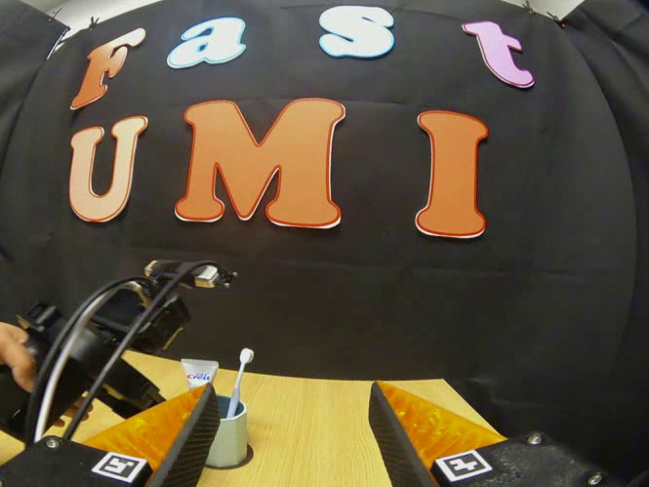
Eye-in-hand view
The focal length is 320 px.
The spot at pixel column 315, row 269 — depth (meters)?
0.662
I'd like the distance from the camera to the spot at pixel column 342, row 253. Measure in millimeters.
657
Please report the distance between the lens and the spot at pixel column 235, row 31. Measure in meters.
0.654
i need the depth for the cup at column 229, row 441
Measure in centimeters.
30.8
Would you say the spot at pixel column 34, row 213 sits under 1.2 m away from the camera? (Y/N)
Y
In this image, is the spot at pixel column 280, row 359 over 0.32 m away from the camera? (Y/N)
Y
